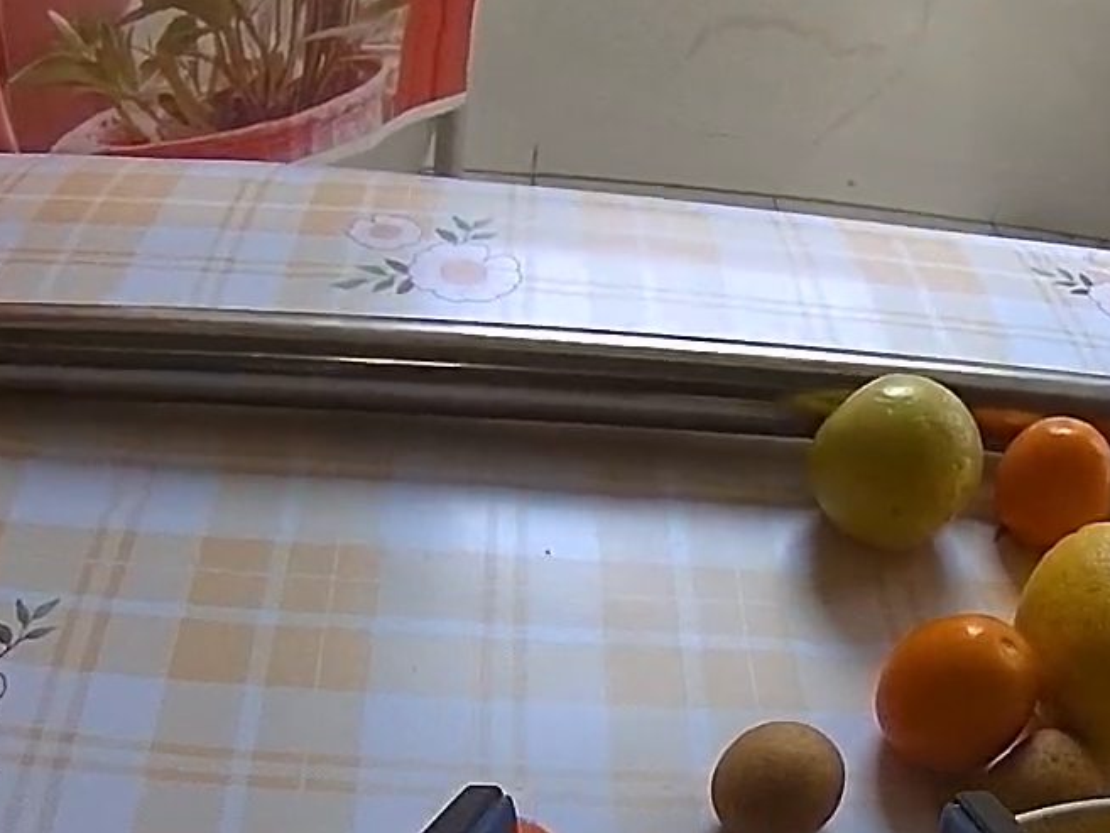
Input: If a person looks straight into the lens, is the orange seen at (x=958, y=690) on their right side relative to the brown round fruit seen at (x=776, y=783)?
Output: no
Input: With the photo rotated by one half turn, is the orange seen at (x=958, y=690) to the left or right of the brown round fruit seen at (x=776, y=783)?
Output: left
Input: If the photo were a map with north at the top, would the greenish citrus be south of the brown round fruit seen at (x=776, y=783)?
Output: no
